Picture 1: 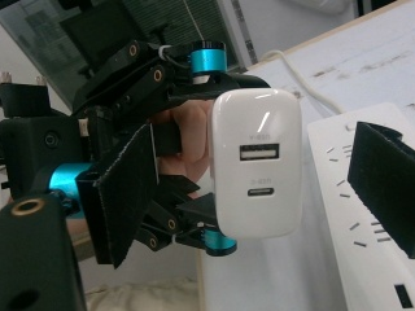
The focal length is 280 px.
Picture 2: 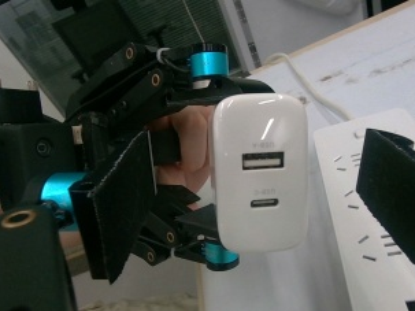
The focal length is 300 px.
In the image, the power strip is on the right.
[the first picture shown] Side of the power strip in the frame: right.
